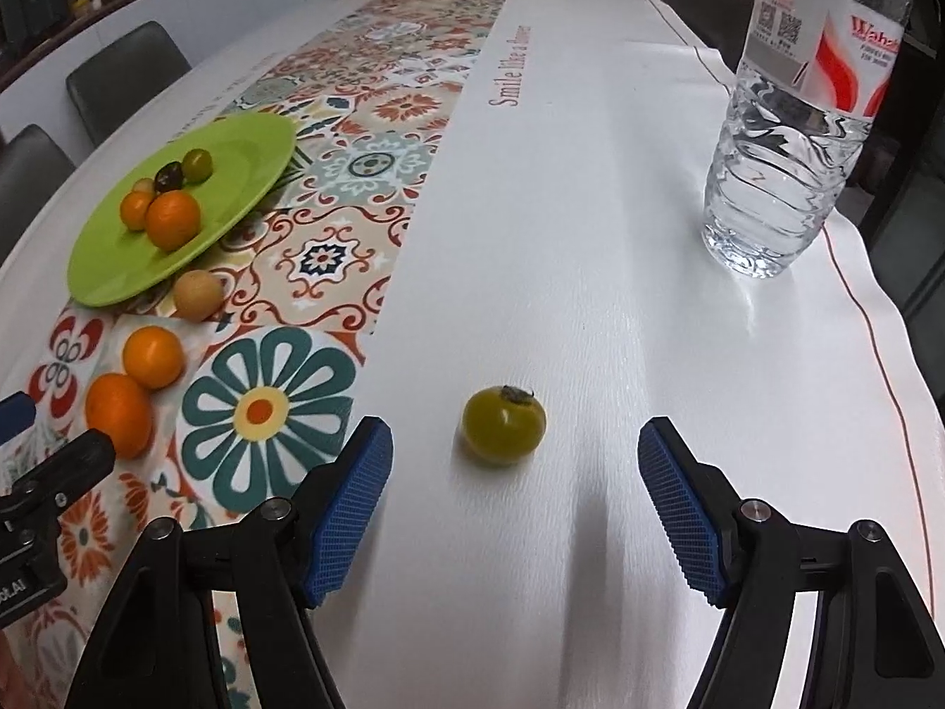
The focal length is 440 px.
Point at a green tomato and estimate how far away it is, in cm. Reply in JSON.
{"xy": [503, 421], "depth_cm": 13.7}
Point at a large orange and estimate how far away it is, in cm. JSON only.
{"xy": [174, 211], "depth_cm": 19.9}
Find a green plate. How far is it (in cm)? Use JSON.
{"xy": [256, 135], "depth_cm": 29.1}
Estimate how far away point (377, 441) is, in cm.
10.9
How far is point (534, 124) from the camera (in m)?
0.31
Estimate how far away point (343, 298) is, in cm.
19.9
